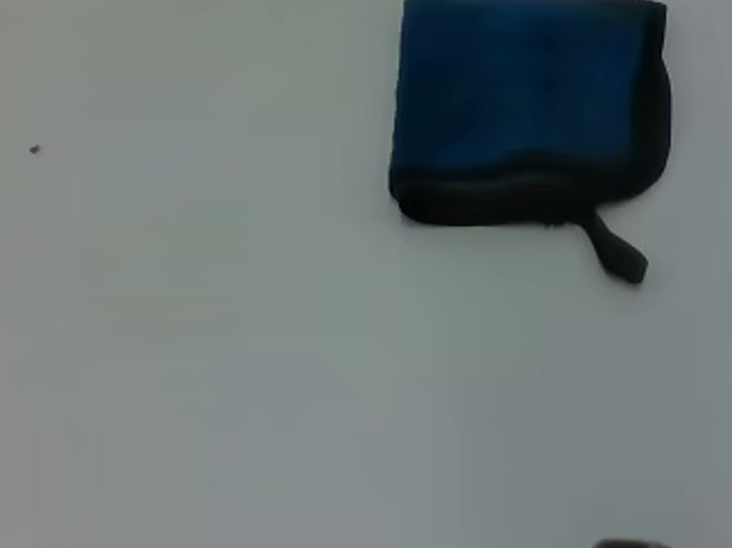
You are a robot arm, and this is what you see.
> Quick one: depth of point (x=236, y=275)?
Approximately 556 millimeters.
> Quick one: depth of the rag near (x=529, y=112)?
Approximately 564 millimeters.
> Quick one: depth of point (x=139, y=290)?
Approximately 556 millimeters.
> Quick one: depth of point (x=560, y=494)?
Approximately 500 millimeters.
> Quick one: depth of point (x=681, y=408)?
Approximately 514 millimeters.
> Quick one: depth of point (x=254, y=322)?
Approximately 545 millimeters.
